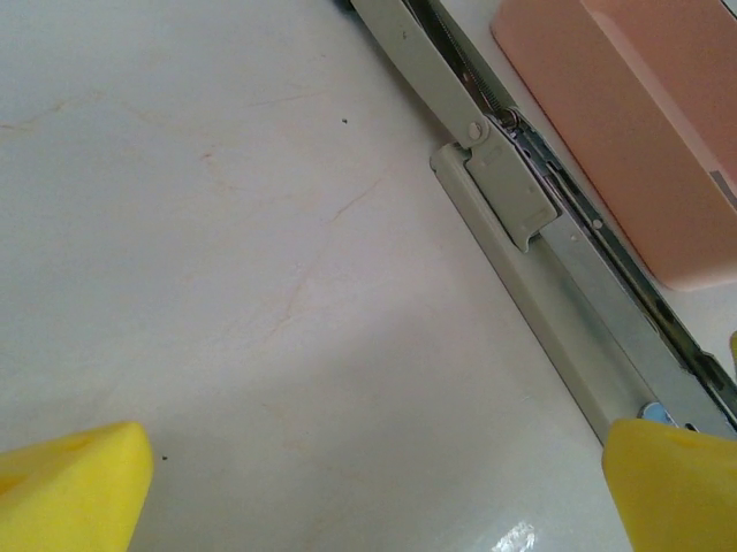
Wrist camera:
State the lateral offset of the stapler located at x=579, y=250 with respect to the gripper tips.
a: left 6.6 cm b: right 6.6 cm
b
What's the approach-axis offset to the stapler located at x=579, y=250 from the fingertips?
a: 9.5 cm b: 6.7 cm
b
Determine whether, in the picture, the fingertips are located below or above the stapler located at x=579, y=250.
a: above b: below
b
